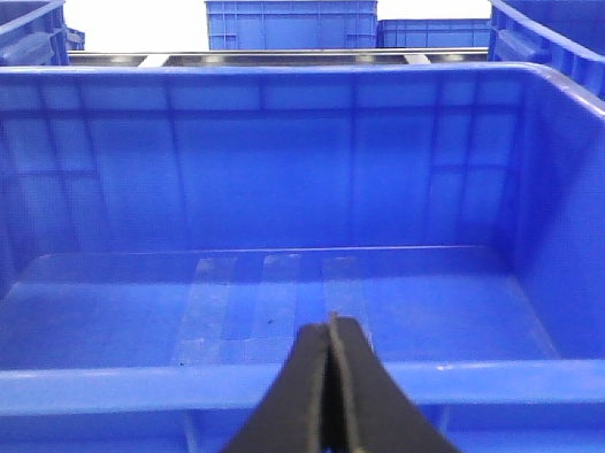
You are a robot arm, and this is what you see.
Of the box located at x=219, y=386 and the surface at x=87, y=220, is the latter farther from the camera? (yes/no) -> Yes
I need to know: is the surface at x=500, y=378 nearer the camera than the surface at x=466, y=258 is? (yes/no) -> Yes
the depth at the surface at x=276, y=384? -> 3.5 inches, roughly.
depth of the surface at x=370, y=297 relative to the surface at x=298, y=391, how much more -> That's about 13.9 inches.
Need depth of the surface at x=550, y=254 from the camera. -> Roughly 15.5 inches.
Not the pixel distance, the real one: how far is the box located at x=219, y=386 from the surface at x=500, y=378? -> ~3.0 inches
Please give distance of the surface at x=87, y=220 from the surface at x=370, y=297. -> roughly 9.5 inches
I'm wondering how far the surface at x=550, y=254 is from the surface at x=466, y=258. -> 3.7 inches or so.
